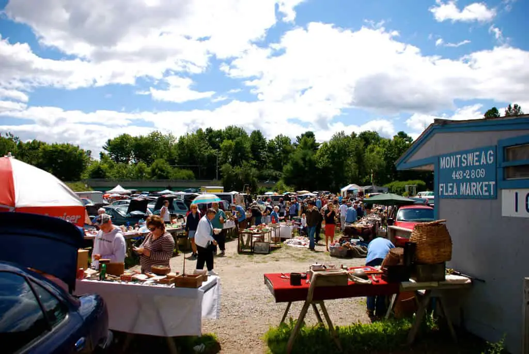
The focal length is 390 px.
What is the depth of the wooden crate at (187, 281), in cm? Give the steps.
Edges: (173, 281), (203, 281)
Actual size ≈ 38.1 cm
Size in pixels = 203 − 173 = 30 px
Depth = focal length × actual size ÷ size in pixels = 390 × 38.1 ÷ 30 = 495.3 cm
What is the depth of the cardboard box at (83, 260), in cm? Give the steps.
Edges: (83, 249), (82, 268)
Actual size ≈ 29.9 cm
Size in pixels = √((83 − 82)² + (268 − 249)²) = 19 px
Depth = focal length × actual size ÷ size in pixels = 390 × 29.9 ÷ 19 = 613.7 cm
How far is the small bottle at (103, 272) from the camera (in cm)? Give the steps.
Edges: (103, 262), (102, 280)
Actual size ≈ 25.0 cm
Size in pixels = √((103 − 102)² + (280 − 262)²) = 18 px
Depth = focal length × actual size ÷ size in pixels = 390 × 25.0 ÷ 18 = 541.7 cm
